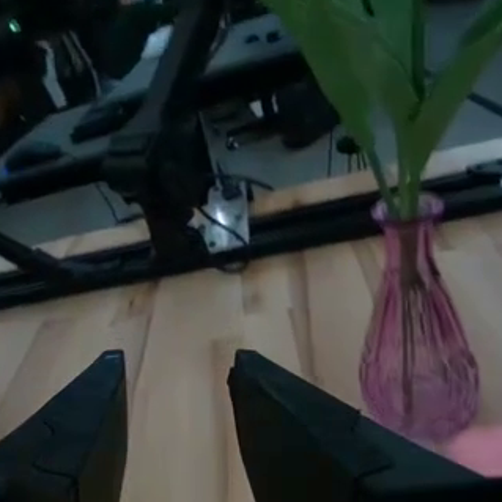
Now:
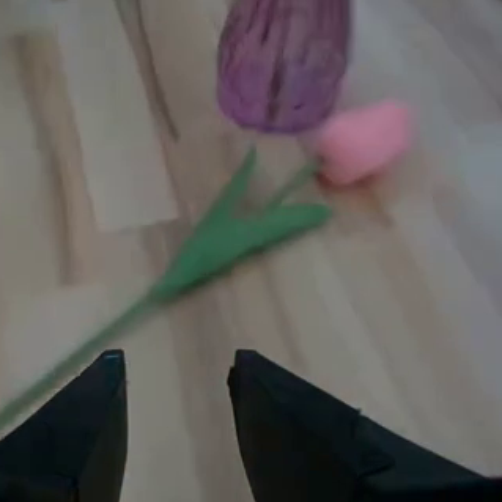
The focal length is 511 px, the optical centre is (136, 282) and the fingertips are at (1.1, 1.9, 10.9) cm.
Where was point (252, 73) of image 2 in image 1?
[385, 391]
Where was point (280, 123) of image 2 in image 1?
[417, 430]
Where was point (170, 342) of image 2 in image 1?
out of view
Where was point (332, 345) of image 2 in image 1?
out of view
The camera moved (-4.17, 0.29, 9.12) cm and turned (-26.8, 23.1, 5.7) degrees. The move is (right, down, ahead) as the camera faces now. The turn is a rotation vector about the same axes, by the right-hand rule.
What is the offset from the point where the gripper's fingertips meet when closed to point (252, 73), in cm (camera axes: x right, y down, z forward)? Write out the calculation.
Same point in image 1: (385, 391)
Lens distortion: small
With the camera's turn undone = (385, 391) rotated by (26.8, -23.1, -5.7) degrees = (158, 132)
Parallax in x = 158 - 252 = -94 px
Pixels from centre = 158 - 136 = 22 px
Depth = (focal length * move right - pixels from centre * move ahead) / parallax = (511 * (-4.17) - 22 * 9.12) / (-94) = (-2130.87 - 200.64) / (-94) = -2331.51 / (-94) = 24.8 cm
Right of the camera = (x - centre x) * depth / focal length = (252 - 136) * 24.8 / 511 = 5.6 cm
Down from the camera = (y - centre y) * depth / focal length = (73 - 282) * 24.8 / 511 = -10.1 cm
Offset = (right, down, depth) - fingertips = (5.6, -10.1, 24.8) - (1.1, 1.9, 10.9) = (4.5, -12.0, 13.9) cm
Would closing now pinch that exact spot? no
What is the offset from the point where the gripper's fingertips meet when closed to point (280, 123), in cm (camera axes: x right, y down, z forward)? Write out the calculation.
Same point in image 1: (417, 430)
Lens distortion: small
With the camera's turn undone = (417, 430) rotated by (26.8, -23.1, -5.7) degrees = (183, 165)
Parallax in x = 183 - 280 = -97 px
Pixels from centre = 183 - 136 = 47 px
Depth = (focal length * move right - pixels from centre * move ahead) / parallax = (511 * (-4.17) - 47 * 9.12) / (-97) = (-2130.87 - 428.64) / (-97) = -2559.51 / (-97) = 26.4 cm
Right of the camera = (x - centre x) * depth / focal length = (280 - 136) * 26.4 / 511 = 7.4 cm
Down from the camera = (y - centre y) * depth / focal length = (123 - 282) * 26.4 / 511 = -8.2 cm
Offset = (right, down, depth) - fingertips = (7.4, -8.2, 26.4) - (1.1, 1.9, 10.9) = (6.3, -10.1, 15.5) cm
Would closing now pinch that exact spot? no
